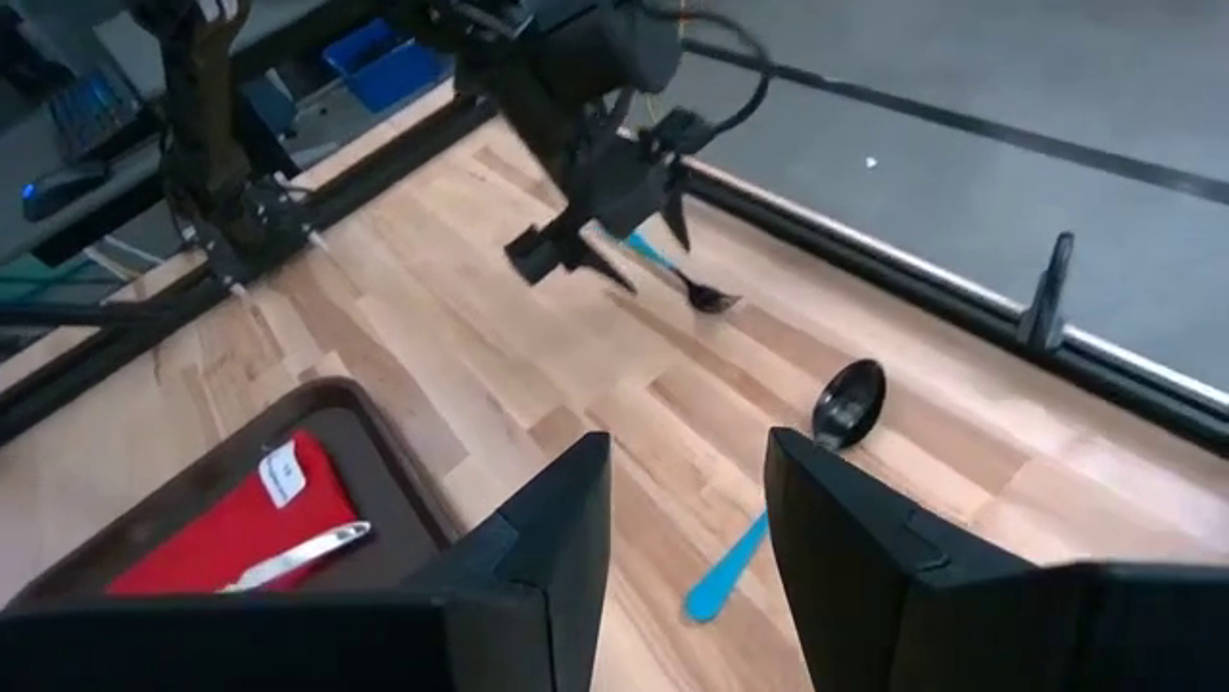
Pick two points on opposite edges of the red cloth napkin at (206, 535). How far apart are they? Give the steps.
Real size ≈ 19.8 cm
Edge pixels: (112, 583), (333, 472)
Size in the image = √((333 - 112)² + (583 - 472)²) = 247 px
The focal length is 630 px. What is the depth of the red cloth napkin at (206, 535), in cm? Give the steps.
Distance = focal length · real size / size in the image = 630 · 19.8 / 247 = 50.5 cm
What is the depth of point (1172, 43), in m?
1.831
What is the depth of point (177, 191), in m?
0.671
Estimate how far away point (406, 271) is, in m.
0.677
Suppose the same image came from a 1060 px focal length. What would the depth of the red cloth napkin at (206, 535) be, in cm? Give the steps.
Distance = focal length · real size / size in the image = 1060 · 19.8 / 247 = 85.0 cm
